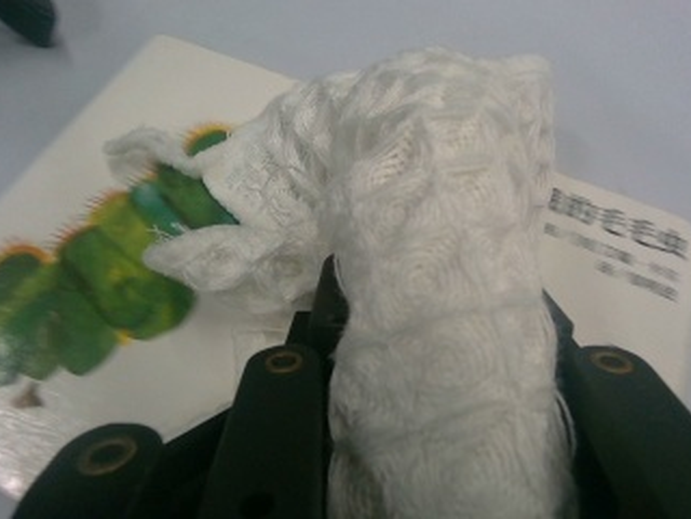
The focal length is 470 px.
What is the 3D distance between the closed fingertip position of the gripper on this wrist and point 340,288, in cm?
3.1

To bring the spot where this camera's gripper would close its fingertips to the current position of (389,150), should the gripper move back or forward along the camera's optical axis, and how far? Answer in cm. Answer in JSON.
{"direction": "back", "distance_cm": 3.0}

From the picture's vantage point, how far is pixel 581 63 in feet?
0.539

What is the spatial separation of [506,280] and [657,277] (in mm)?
84

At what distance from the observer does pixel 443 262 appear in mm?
72

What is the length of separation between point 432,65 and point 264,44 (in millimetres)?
108

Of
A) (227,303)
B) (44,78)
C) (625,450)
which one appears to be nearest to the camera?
(625,450)

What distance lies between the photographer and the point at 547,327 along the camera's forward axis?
72mm

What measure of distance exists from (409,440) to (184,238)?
0.199 ft

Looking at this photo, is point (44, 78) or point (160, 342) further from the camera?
point (44, 78)

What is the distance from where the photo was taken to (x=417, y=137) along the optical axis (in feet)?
0.264

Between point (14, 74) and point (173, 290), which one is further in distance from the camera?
point (14, 74)

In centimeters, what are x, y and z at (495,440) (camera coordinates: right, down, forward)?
(2.0, 2.3, 6.0)

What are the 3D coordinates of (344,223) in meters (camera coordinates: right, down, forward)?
(0.000, -0.006, 0.080)

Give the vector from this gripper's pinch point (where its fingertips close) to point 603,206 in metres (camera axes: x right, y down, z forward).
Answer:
(0.062, -0.022, 0.026)

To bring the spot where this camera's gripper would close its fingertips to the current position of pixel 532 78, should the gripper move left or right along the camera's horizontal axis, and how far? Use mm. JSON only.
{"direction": "right", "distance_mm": 24}

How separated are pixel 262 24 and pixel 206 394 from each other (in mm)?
142

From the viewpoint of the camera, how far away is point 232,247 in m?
0.095

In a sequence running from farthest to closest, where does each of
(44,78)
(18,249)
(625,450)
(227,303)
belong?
1. (44,78)
2. (18,249)
3. (227,303)
4. (625,450)

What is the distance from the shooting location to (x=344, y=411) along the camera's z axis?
6.8 centimetres

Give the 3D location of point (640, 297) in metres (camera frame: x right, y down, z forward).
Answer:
(0.082, 0.010, 0.124)

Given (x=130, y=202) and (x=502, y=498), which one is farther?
(x=130, y=202)

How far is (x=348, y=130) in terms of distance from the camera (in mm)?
94

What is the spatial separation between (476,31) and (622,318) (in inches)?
4.66

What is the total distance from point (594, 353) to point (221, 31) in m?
0.175

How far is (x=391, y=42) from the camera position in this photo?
175 millimetres

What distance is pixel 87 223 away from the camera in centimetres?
12.8
